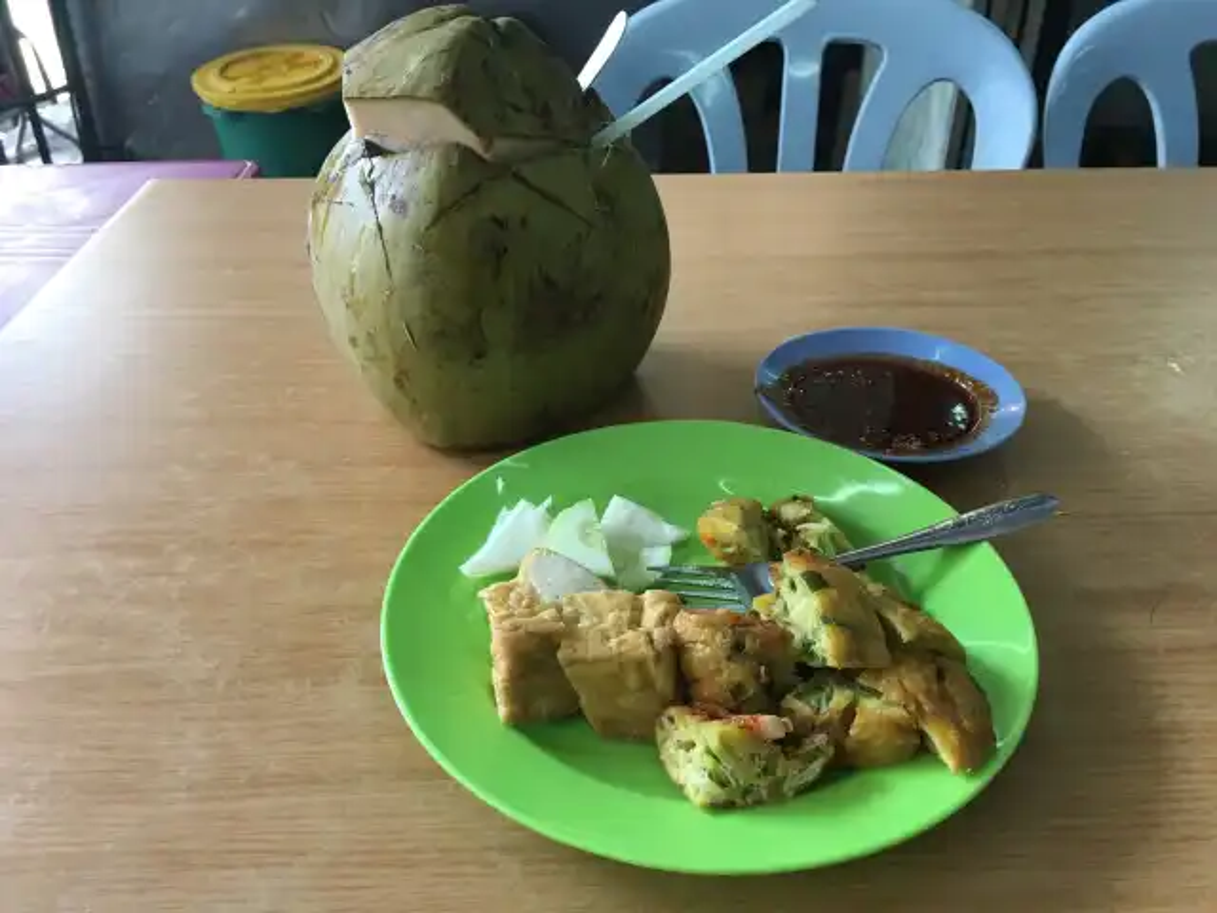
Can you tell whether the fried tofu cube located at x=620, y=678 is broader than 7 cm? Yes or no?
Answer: No.
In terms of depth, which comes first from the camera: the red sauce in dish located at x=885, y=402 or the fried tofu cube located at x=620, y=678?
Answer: fried tofu cube
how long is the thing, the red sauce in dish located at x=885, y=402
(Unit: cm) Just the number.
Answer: 9.5
